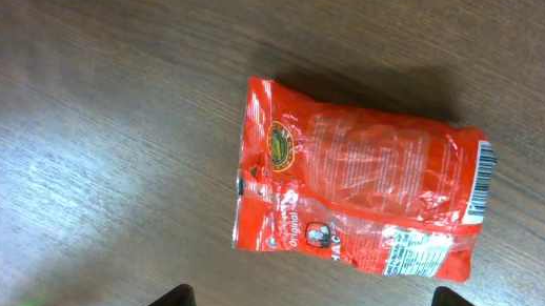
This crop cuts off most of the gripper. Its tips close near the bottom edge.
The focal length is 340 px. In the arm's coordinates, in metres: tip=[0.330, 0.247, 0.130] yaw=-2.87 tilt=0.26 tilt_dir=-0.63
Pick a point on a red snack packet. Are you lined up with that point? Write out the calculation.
Red snack packet: pixel (364, 180)
Where the gripper would land: (340, 206)
Offset right in the image ≈ 0.013 m
Offset up in the image ≈ 0.015 m
Image right, in the arm's axes = (cos(yaw), sin(yaw)) = (cos(-2.87), sin(-2.87)) = (-0.963, -0.268)
Image up, in the arm's axes = (-sin(yaw), cos(yaw)) = (0.268, -0.963)
Move = offset right × image right + offset up × image up = 0.013 × (-0.963, -0.268) + 0.015 × (0.268, -0.963) = (-0.008, -0.018) m
Goal = tip + move = (0.330, 0.247) + (-0.008, -0.018) = (0.322, 0.229) m
Distance to move = √((-0.008)² + (-0.018)²) = 0.01970 m
Lined up (within 0.02 m)? 0.01970 < 0.02, so yes
